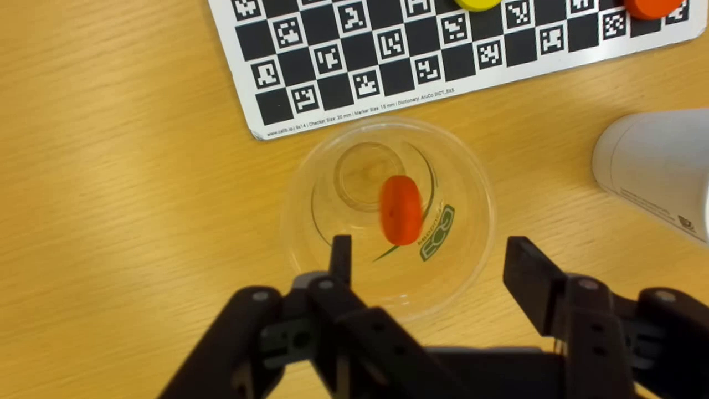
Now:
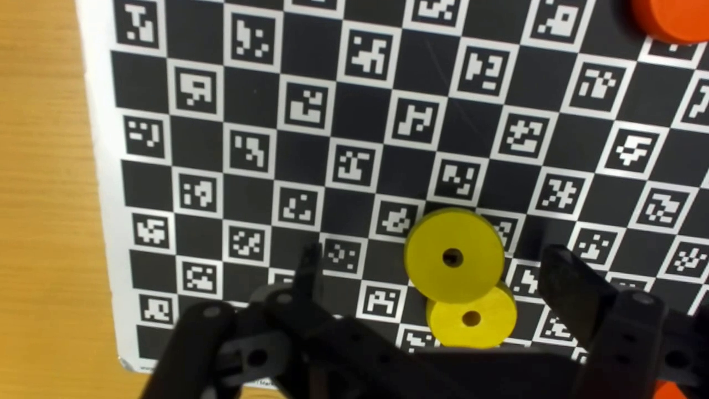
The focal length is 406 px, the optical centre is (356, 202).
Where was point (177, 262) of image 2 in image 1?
[270, 26]
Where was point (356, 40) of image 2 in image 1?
out of view
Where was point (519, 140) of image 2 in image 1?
out of view
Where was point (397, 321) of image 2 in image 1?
[434, 14]
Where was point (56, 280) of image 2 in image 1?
[191, 90]
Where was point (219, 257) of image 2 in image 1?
[297, 9]
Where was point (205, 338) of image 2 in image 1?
on the gripper
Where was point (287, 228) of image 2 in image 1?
out of view
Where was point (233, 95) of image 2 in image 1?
out of view
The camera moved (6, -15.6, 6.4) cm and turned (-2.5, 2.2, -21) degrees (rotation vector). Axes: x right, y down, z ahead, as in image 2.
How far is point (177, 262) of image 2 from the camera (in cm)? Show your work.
Match in image 1: (270, 26)
Lens distortion: small
With the camera's turn undone = (270, 26) rotated by (2.5, -2.2, 21) degrees = (326, -19)
Shift in y = -19 - 262 = -281 px
Pixels from centre = -19 - 202 = -221 px
Depth = (focal length × move down - pixels from centre × move ahead) / shift = (406 × (-15.6) - (-221) × 6.4) / (-281) = (-6333.6 - (-1414.4)) / (-281) = -4919.2 / (-281) = 17.5 cm
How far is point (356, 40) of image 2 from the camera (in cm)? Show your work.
Match in image 1: out of view, so can't triangulate
Estimated depth ≈ 13.8 cm
